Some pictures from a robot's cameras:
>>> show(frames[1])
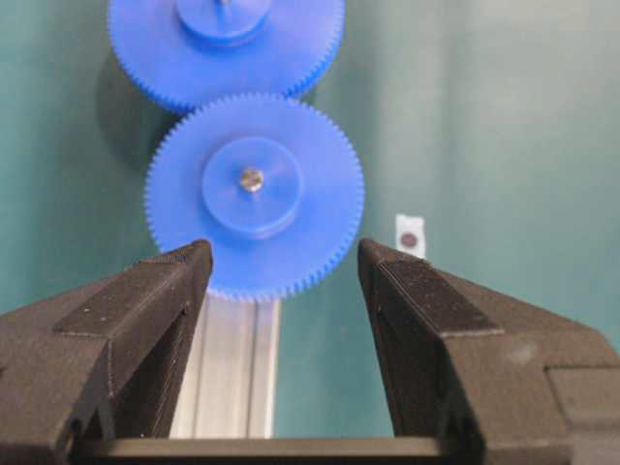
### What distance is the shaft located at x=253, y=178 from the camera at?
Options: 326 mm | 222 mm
326 mm

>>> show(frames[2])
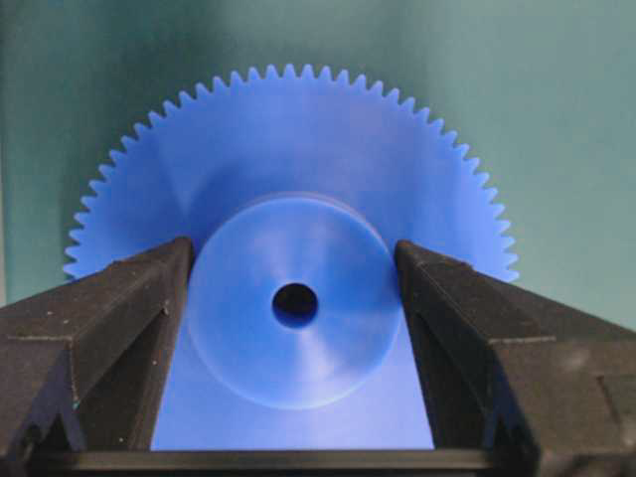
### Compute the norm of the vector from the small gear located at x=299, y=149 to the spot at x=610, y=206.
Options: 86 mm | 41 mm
86 mm

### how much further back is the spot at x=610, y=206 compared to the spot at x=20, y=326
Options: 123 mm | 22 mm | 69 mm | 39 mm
69 mm

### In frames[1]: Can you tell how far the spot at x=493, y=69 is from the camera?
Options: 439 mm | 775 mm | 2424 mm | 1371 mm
439 mm

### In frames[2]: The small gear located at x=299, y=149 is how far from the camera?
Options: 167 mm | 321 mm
167 mm

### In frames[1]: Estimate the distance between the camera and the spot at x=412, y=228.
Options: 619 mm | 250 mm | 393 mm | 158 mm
393 mm

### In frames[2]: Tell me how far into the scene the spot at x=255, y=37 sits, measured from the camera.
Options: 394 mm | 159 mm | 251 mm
159 mm

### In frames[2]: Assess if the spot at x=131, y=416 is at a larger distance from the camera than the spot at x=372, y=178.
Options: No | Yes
No

